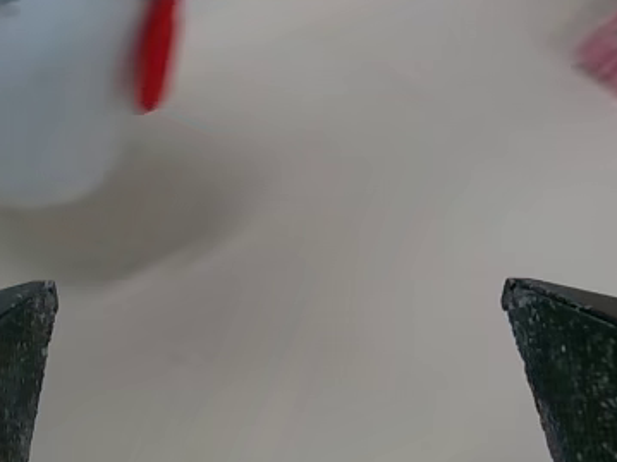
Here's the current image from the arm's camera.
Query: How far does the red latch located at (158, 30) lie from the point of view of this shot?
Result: around 16.0 centimeters
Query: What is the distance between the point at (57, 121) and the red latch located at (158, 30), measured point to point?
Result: around 3.3 centimeters
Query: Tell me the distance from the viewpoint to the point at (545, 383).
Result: around 9.6 centimeters
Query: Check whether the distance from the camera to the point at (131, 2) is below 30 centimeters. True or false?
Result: true
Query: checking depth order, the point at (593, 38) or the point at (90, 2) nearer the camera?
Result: the point at (90, 2)
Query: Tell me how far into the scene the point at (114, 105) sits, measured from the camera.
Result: around 16.5 centimeters
